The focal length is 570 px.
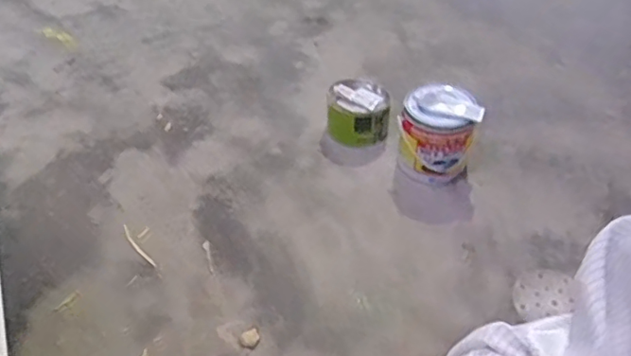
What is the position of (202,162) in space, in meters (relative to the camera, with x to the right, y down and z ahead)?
(-0.260, -0.036, 1.322)

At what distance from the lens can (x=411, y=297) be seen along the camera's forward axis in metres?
1.049

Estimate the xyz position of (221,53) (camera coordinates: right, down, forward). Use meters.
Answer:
(-0.297, -0.394, 1.810)

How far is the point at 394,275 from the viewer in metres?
1.119

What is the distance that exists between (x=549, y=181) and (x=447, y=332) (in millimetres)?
514

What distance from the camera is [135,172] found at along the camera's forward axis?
51.42 inches

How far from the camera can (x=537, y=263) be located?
112.8cm

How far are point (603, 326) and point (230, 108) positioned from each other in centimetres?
127.8

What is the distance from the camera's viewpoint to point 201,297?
1063mm

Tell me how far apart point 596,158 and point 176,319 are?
3.360 ft

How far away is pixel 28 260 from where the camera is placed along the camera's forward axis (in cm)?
111.8

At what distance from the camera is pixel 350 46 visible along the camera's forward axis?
1.696 meters

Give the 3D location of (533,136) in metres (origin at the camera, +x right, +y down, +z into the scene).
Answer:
(0.536, -0.102, 1.408)

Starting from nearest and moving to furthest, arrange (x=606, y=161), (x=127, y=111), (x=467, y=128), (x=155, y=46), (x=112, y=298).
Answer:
(x=112, y=298) < (x=467, y=128) < (x=606, y=161) < (x=127, y=111) < (x=155, y=46)

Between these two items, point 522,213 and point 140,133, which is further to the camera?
point 140,133

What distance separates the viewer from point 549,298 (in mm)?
1063

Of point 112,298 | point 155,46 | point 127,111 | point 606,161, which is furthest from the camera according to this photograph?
point 155,46

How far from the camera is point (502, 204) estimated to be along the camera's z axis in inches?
48.63

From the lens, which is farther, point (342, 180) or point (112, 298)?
point (342, 180)

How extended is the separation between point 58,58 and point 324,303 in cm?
120.2

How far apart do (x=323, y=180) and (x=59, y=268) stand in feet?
1.874

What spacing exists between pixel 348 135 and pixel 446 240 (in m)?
0.364

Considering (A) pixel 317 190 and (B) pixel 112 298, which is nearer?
(B) pixel 112 298
